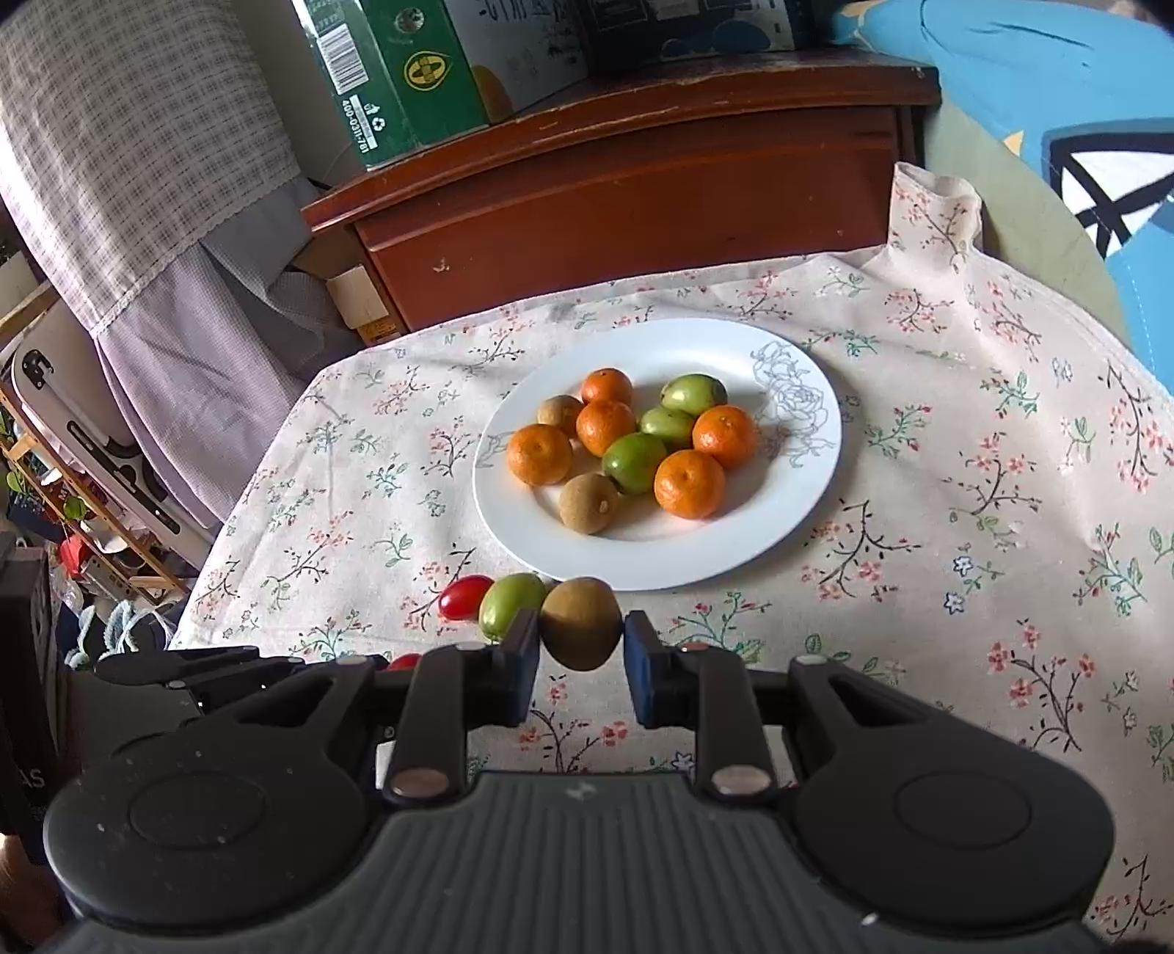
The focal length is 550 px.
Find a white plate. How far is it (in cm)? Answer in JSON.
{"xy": [800, 507], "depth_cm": 23.1}
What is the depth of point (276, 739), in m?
0.059
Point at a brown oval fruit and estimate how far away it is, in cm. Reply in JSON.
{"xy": [580, 622], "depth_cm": 13.5}
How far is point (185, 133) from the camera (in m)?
0.392
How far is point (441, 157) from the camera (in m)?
0.323
